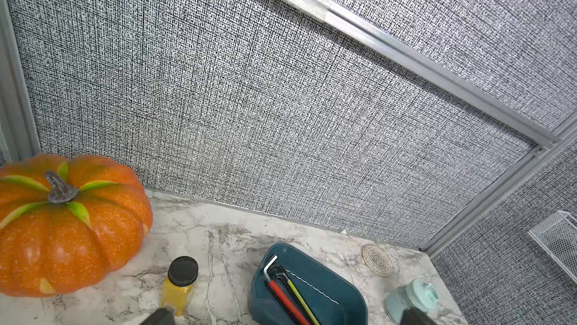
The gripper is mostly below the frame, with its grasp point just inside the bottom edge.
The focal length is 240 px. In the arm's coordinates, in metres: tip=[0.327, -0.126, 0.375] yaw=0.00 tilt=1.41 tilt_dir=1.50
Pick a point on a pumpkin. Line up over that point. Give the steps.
Pumpkin: at (50, 225)
Going straight down, the gripper lands: below the picture
Error right in the picture ≈ -0.226 m
Error up in the picture ≈ 0.171 m
Picture right, in the arm's axes = (cos(yaw), sin(yaw)) = (cos(0.00), sin(0.00)) = (1.000, 0.000)
Picture up, in the arm's axes = (-sin(yaw), cos(yaw)) = (0.000, 1.000)
Move = error right × picture right + error up × picture up = -0.226 × (1.000, 0.000) + 0.171 × (0.000, 1.000) = (-0.226, 0.171) m
New position = tip + move = (0.327, -0.126) + (-0.226, 0.171) = (0.101, 0.045) m
Length of the move = √((-0.226)² + 0.171²) = 0.283 m
Lined up before the move (within 0.02 m)? 0.283 ≥ 0.02, so no
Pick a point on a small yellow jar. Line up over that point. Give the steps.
Small yellow jar: at (182, 273)
Going straight down, the gripper lands: below the picture
Error right in the picture ≈ -0.051 m
Error up in the picture ≈ 0.164 m
Picture right, in the arm's axes = (cos(yaw), sin(yaw)) = (cos(0.00), sin(0.00)) = (1.000, 0.000)
Picture up, in the arm's axes = (-sin(yaw), cos(yaw)) = (0.000, 1.000)
Move = error right × picture right + error up × picture up = -0.051 × (1.000, 0.000) + 0.164 × (0.000, 1.000) = (-0.051, 0.164) m
New position = tip + move = (0.327, -0.126) + (-0.051, 0.164) = (0.276, 0.038) m
Length of the move = √((-0.051)² + 0.164²) = 0.172 m
Lined up before the move (within 0.02 m)? 0.172 ≥ 0.02, so no
